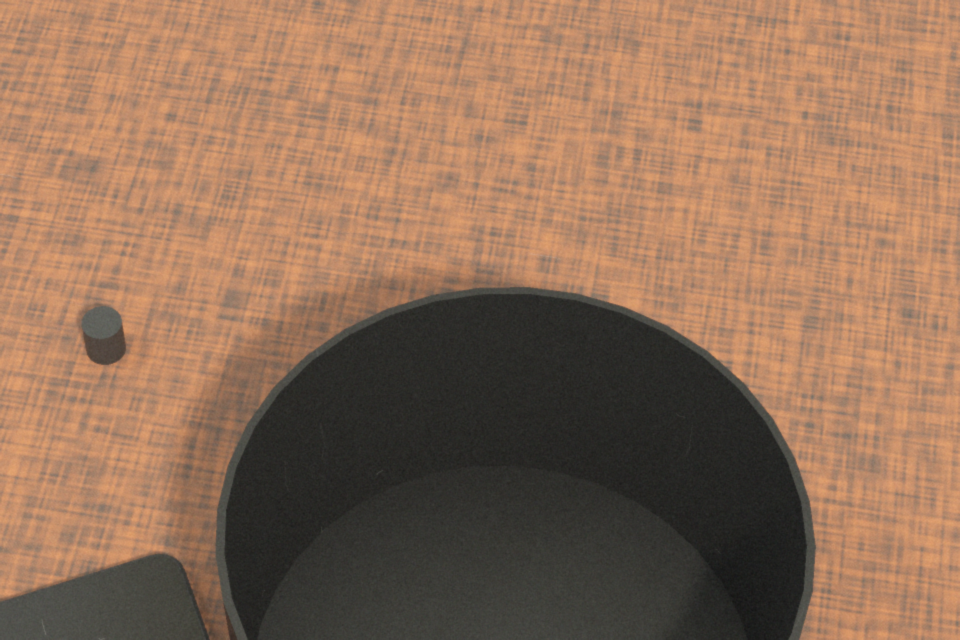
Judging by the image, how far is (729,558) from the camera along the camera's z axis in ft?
2.915

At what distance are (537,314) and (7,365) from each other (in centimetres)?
23.8

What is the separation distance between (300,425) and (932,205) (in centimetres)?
32.5

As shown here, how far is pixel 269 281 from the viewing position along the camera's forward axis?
0.986 metres

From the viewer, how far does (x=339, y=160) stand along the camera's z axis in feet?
3.364

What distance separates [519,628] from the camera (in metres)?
0.890

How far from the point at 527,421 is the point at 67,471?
0.183 meters

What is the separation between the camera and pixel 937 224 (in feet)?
3.327

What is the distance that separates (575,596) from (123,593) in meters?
0.171

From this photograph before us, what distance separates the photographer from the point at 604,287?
3.246 feet

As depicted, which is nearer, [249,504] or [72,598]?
[249,504]

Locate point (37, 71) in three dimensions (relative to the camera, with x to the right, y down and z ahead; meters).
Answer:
(-0.197, -0.111, 1.050)

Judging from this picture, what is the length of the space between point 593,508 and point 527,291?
4.62 inches

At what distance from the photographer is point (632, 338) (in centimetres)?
84.8

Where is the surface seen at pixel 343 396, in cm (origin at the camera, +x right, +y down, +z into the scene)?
(-5.0, 2.8, 85.6)

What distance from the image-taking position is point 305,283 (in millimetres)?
986

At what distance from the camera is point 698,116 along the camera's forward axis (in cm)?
104.6

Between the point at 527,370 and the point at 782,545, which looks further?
the point at 527,370

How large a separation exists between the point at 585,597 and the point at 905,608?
4.84 inches

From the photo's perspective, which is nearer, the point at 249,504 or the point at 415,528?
the point at 249,504

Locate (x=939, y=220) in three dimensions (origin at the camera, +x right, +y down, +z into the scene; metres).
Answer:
(0.198, -0.043, 1.015)
